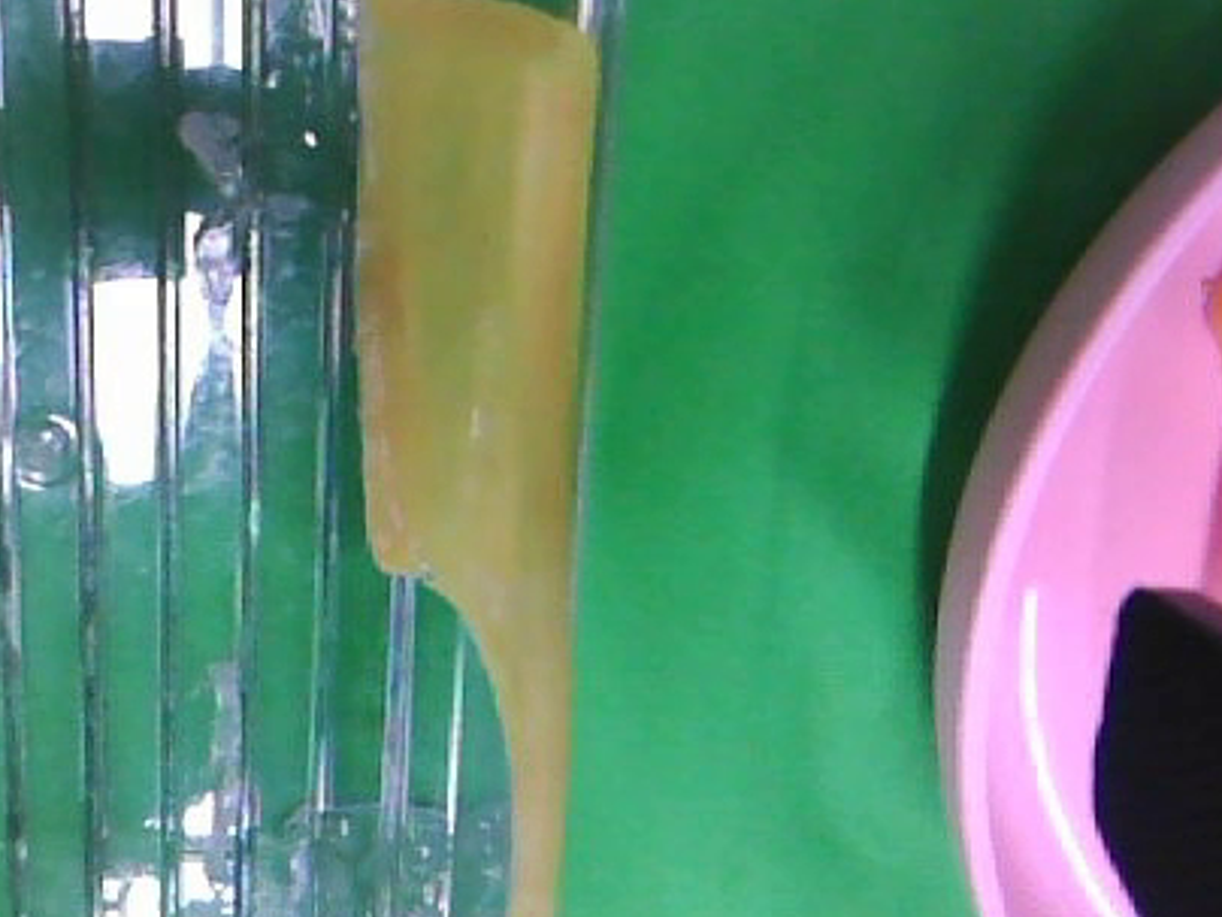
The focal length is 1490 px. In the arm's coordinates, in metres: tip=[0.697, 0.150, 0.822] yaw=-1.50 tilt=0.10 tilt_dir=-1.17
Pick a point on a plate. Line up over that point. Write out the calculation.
Plate: at (1099, 491)
Going straight down, the gripper lands at: (447, 428)
Error right in the picture ≈ 0.096 m
Error up in the picture ≈ -0.023 m
Picture right, in the arm's axes = (cos(yaw), sin(yaw)) = (cos(-1.50), sin(-1.50)) = (0.071, -0.997)
Picture up, in the arm's axes = (-sin(yaw), cos(yaw)) = (0.997, 0.071)
Move = error right × picture right + error up × picture up = 0.096 × (0.071, -0.997) + (-0.023) × (0.997, 0.071) = (-0.016, -0.097) m
Goal = tip + move = (0.697, 0.150) + (-0.016, -0.097) = (0.681, 0.053) m
Length of the move = √((-0.016)² + (-0.097)²) = 0.098 m
Lined up to begin with (within 0.02 m)? 0.098 ≥ 0.02, so no
